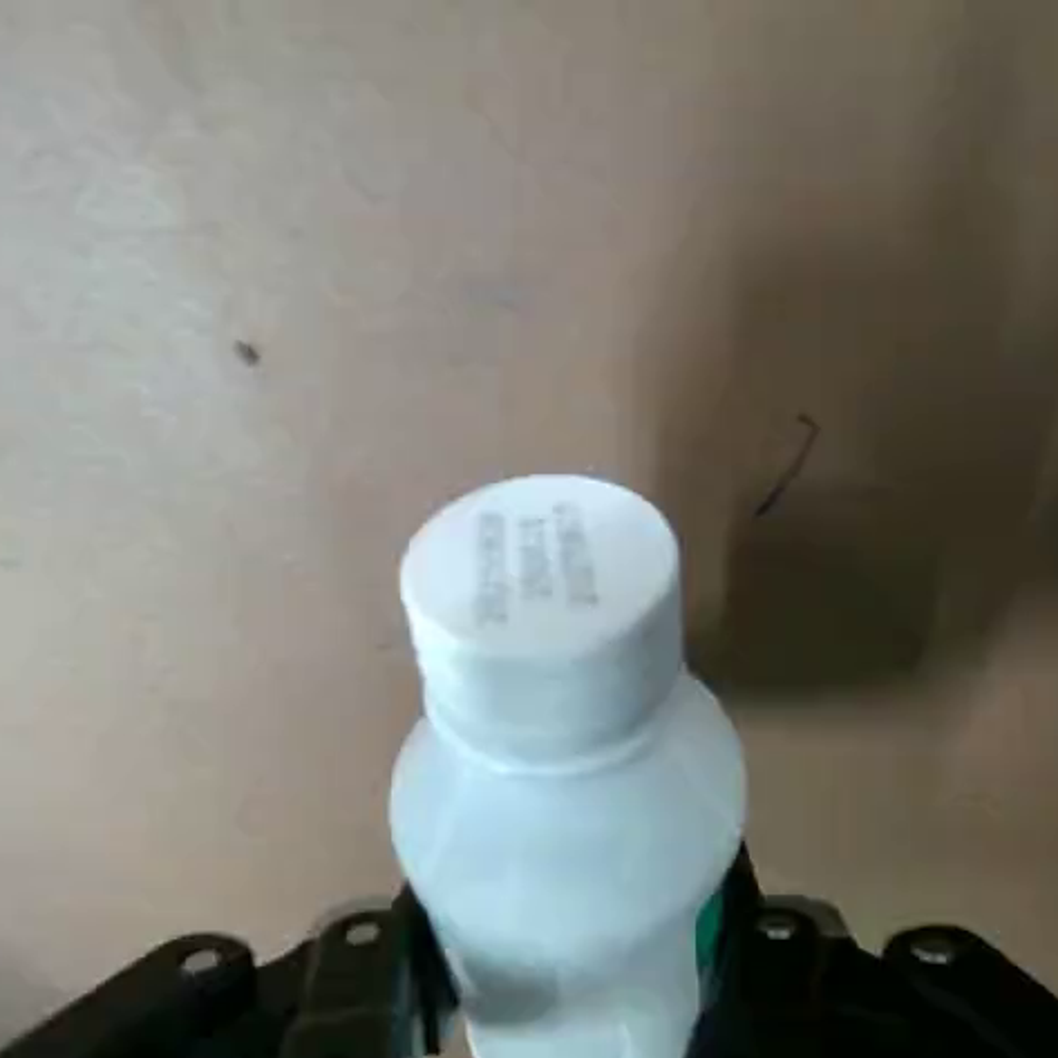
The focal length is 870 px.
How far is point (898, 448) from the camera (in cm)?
13.2
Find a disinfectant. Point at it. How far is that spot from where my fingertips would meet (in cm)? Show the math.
Where the fingertips would meet: pixel (597, 844), depth ≈ 15.6 cm
Disinfectant: pixel (569, 799), depth ≈ 9.2 cm
Forward = object depth − fingertip depth = 9.2 − 15.6 = -6.4 cm
Right of the fingertips ≈ 0.1 cm
Down from the fingertips ≈ -2.7 cm
Total distance = √(forward² + right² + down²) = √((-6.4)² + 0.1² + (-2.7)²) = 6.9 cm
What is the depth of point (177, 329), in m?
0.129
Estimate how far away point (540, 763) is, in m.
0.090
